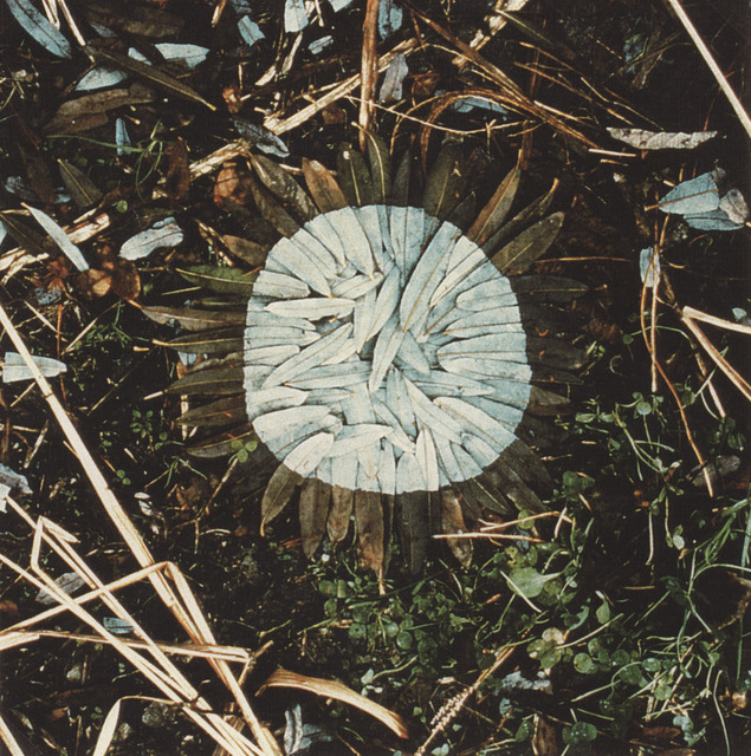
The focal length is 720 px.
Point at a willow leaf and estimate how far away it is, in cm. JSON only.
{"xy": [194, 317], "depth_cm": 69.1}
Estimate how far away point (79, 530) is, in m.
0.719
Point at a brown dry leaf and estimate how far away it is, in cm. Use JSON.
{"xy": [338, 696], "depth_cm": 69.4}
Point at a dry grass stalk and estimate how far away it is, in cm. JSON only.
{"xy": [334, 93], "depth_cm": 68.7}
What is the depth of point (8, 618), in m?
0.711
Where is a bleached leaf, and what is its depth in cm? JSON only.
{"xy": [661, 138], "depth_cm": 68.4}
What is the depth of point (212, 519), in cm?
71.2
